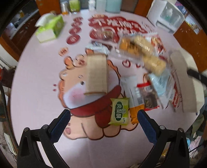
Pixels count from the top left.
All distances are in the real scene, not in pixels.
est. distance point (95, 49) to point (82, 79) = 10.2 centimeters.
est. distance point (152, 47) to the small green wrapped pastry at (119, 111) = 22.0 centimeters.
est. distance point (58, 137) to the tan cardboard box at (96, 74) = 16.4 centimeters.
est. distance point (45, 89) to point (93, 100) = 15.0 centimeters.
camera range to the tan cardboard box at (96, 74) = 20.1 centimeters.
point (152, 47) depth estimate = 19.5 centimeters.
